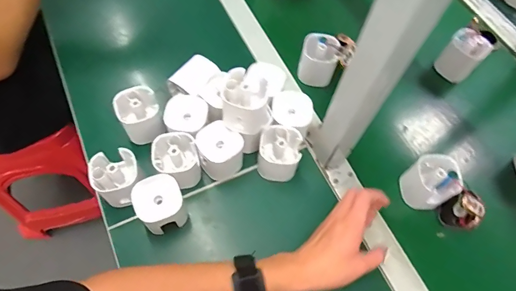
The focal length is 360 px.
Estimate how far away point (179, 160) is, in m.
0.442
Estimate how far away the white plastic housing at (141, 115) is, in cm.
48.7
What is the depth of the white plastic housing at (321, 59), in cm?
56.0
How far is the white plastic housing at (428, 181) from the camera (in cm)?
47.3
